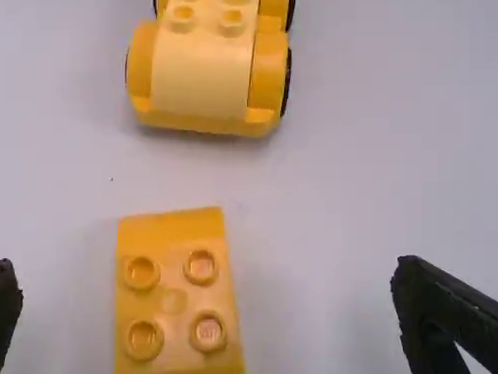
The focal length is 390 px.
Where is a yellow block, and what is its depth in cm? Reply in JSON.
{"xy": [175, 313], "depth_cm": 10.0}
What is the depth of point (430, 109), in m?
0.16
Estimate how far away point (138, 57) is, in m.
0.14
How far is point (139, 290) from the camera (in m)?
0.10
